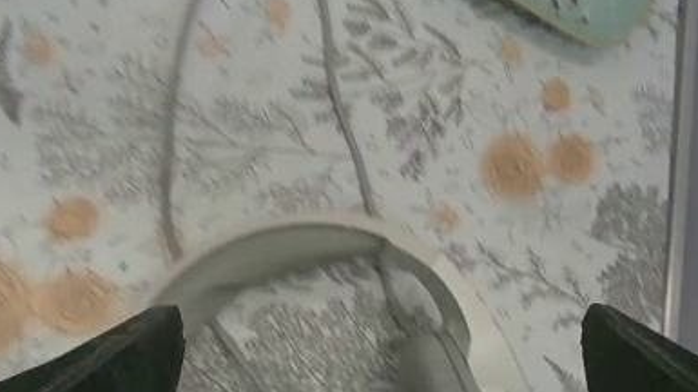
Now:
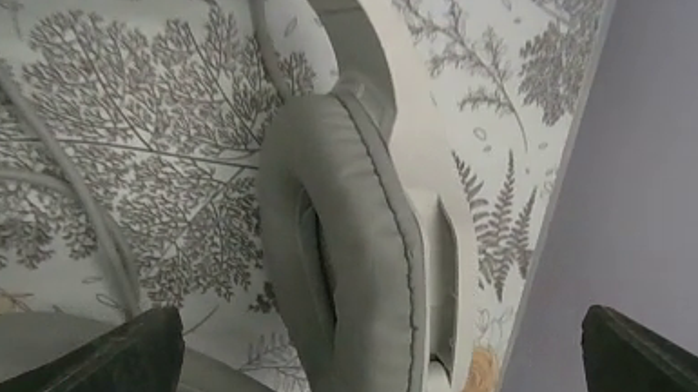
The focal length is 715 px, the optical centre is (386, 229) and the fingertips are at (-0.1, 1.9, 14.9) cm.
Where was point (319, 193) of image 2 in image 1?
out of view
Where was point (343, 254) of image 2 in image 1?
out of view
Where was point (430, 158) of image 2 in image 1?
[497, 366]
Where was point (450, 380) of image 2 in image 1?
out of view
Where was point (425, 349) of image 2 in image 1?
out of view
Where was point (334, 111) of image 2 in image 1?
[431, 342]
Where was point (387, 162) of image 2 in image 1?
[467, 372]
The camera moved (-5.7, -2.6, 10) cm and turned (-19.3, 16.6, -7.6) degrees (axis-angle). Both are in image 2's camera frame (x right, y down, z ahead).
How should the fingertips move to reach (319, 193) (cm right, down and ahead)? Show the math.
Same point in image 1: out of view, so can't triangulate
Estimated depth ~ 20.8 cm
Right of the camera = (x - centre x) * depth / focal length = (319 - 386) * 20.8 / 715 = -1.9 cm
Down from the camera = (y - centre y) * depth / focal length = (193 - 229) * 20.8 / 715 = -1.0 cm
From the fingertips = (right, down, depth) - fingertips = (-1.9, -1.0, 20.8) - (-0.1, 1.9, 14.9) = (-1.8, -2.9, 5.9) cm
Between the fingers? no
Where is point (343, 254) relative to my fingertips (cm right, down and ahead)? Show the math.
Same point in image 1: out of view, so can't triangulate
Estimated depth ~ 20.3 cm
Right of the camera = (x - centre x) * depth / focal length = (343 - 386) * 20.3 / 715 = -1.2 cm
Down from the camera = (y - centre y) * depth / focal length = (254 - 229) * 20.3 / 715 = 0.7 cm
From the fingertips = (right, down, depth) - fingertips = (-1.2, 0.7, 20.3) - (-0.1, 1.9, 14.9) = (-1.1, -1.2, 5.4) cm
Between the fingers? no
